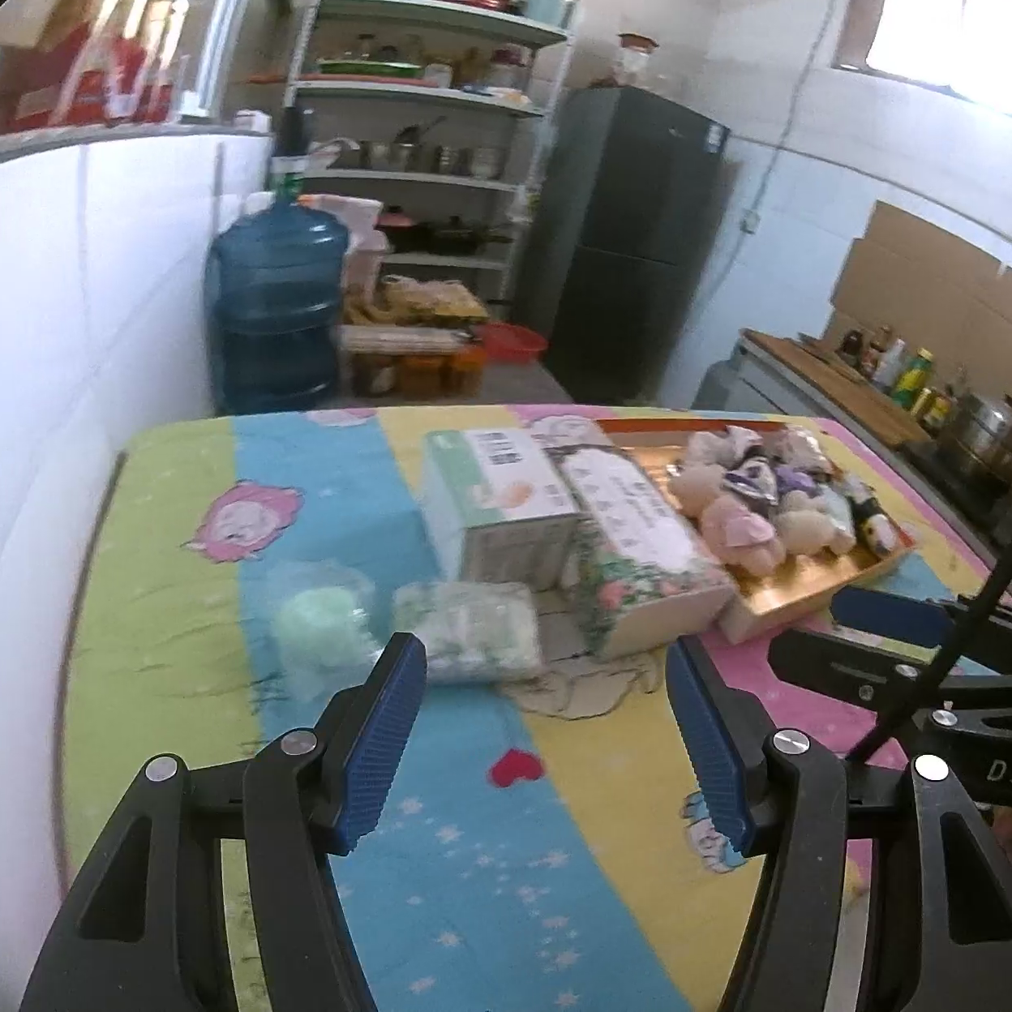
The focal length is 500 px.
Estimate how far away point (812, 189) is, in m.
1.508
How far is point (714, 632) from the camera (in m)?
0.319
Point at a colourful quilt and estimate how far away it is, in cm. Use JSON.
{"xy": [543, 859], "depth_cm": 18.8}
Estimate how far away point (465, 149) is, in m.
1.705
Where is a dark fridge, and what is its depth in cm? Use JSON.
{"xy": [624, 216], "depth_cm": 176.0}
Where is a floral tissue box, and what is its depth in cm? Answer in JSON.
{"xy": [642, 581], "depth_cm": 25.9}
